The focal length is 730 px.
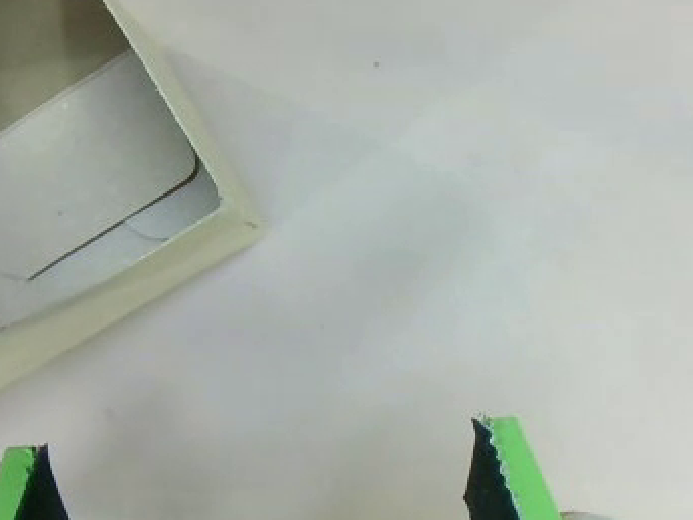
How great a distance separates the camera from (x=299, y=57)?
247mm

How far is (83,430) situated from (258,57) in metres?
0.145

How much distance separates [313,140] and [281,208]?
2.6 cm

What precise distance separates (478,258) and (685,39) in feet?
0.387

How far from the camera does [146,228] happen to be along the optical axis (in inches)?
9.58

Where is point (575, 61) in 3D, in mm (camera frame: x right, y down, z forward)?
(83, -70, 246)

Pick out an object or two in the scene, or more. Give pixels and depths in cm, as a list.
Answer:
- carrier (11, 228): 24.3 cm

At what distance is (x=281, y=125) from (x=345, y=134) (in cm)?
2.2

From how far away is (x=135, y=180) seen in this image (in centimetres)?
24.4

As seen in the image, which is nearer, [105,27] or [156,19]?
[105,27]

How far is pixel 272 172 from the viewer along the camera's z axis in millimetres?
244

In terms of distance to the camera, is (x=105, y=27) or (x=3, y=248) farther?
(x=3, y=248)

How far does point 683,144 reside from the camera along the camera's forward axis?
244 millimetres

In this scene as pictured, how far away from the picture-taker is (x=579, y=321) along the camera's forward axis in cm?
24.0

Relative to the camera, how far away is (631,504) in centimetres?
23.6

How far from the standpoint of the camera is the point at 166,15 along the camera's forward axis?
24.9 centimetres

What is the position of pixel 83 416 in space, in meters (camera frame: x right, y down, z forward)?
(-0.090, 0.055, 0.239)
